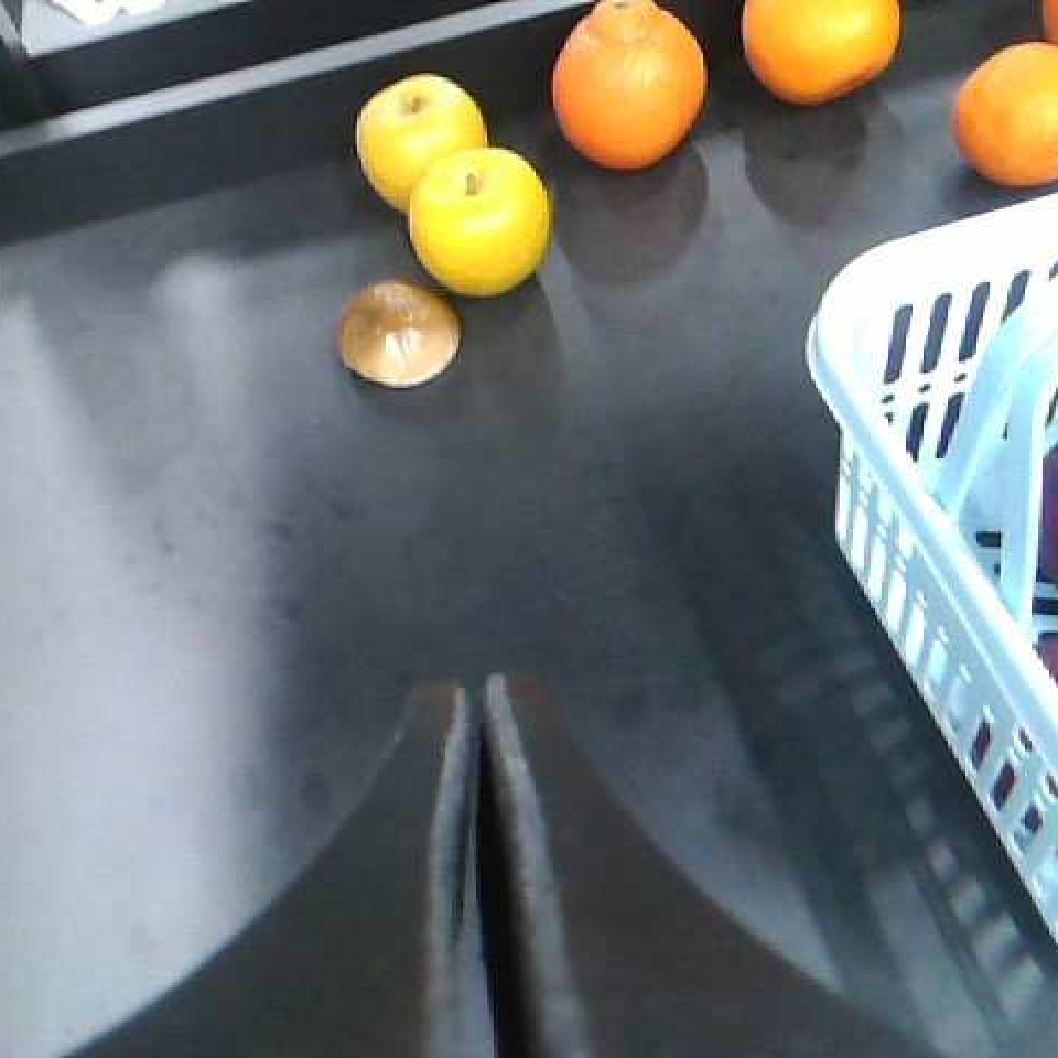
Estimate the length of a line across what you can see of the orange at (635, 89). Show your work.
Physical size ≈ 9.1 cm
Opposite edges: (564, 42), (690, 126)
Apparent size = sqrt((690 - 564)^2 + (126 - 42)^2) = 151 px
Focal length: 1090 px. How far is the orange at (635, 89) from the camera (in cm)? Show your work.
Depth = focal length * physical size / apparent size = 1090 * 9.1 / 151 = 65.7 cm
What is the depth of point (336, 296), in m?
0.670
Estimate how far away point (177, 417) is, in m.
0.631
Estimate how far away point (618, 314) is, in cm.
62.5
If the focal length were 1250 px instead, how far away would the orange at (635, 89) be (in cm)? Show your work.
Depth = focal length * physical size / apparent size = 1250 * 9.1 / 151 = 75.3 cm
